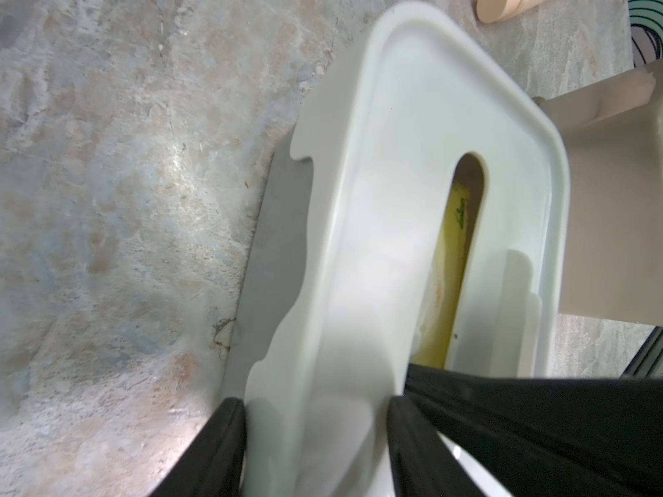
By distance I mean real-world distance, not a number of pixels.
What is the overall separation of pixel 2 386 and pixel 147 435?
56 mm

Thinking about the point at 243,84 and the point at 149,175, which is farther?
the point at 243,84

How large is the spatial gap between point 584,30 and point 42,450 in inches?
21.50

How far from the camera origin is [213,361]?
13.4cm

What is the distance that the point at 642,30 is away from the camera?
41.8 centimetres

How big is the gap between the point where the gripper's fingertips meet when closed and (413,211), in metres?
0.072

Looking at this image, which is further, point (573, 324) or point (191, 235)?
point (573, 324)

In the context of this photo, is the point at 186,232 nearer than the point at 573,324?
Yes

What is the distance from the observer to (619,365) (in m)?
0.406

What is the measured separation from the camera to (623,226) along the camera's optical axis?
217mm

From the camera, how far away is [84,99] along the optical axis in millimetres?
109

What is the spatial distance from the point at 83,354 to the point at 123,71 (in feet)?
0.373

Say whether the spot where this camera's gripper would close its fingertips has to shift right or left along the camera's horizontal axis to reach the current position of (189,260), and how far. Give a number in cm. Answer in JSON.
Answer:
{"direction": "left", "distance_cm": 6.2}

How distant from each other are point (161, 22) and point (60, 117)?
59 mm

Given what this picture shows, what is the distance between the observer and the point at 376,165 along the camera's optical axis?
3.49 inches

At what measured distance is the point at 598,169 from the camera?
20.8cm

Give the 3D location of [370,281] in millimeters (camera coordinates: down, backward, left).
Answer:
(10, -88, -12)

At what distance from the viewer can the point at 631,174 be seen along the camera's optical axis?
198 millimetres

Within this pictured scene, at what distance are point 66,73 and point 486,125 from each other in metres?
0.172

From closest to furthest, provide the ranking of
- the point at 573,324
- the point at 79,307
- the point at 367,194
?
the point at 367,194 < the point at 79,307 < the point at 573,324

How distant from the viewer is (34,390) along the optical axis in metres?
0.100

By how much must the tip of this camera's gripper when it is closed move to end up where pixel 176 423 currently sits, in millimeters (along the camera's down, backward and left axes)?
(25, -31, 67)

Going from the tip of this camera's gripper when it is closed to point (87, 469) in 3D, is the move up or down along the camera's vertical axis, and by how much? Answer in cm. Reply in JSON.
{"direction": "down", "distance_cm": 3.4}

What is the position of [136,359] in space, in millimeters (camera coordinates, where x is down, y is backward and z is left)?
(46, -118, 87)

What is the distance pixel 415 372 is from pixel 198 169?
0.409ft

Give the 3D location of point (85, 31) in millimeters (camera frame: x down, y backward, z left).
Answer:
(-83, -109, 101)

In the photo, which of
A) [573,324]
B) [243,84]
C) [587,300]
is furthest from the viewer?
[573,324]
